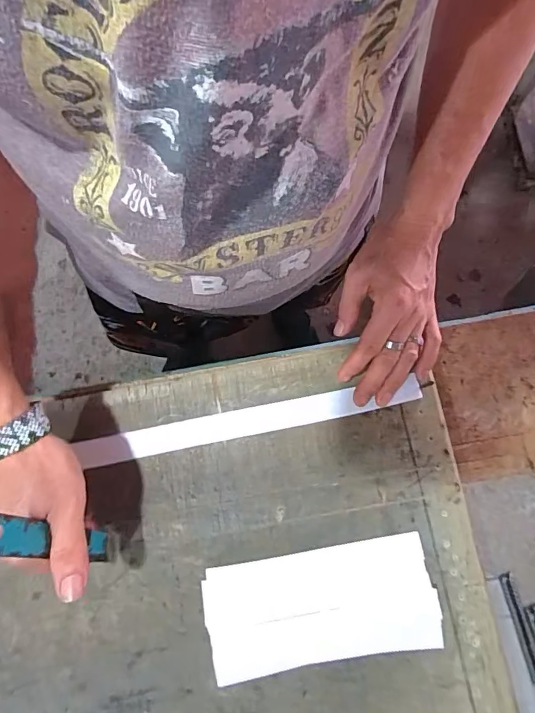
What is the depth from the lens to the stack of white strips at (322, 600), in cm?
39.6
